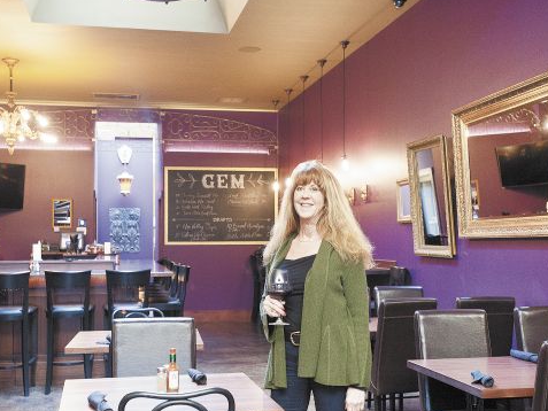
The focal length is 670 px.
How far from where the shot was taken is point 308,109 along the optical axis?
9.60m

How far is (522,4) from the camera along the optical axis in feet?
15.5

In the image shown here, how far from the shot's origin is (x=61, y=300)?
6.42 m

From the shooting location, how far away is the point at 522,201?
4.64m

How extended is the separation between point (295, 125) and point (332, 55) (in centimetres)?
245

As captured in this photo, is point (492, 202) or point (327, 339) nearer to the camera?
point (327, 339)

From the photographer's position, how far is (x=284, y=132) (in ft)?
36.0

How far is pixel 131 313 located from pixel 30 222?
672cm

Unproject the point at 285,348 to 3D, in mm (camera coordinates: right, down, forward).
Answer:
(44, 552, 2590)

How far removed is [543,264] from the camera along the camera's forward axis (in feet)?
14.7

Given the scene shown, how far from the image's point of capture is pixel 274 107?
438 inches

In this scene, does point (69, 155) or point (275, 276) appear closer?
point (275, 276)

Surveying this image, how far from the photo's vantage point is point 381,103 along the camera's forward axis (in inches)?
276

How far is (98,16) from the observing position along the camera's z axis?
673cm

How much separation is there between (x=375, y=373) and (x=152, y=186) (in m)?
7.36

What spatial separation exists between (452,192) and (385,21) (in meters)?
2.08

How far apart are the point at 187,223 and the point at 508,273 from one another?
6797 mm

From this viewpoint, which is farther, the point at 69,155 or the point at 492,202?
the point at 69,155

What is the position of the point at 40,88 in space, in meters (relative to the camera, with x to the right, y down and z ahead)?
(-3.35, -1.67, 9.70)

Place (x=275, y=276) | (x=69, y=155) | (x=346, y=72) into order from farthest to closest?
(x=69, y=155)
(x=346, y=72)
(x=275, y=276)

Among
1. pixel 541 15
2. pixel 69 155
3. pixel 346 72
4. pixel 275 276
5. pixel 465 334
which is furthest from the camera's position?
pixel 69 155

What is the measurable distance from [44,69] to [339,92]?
3.73 metres

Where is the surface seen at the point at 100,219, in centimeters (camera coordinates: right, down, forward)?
(-278, 23, 1078)
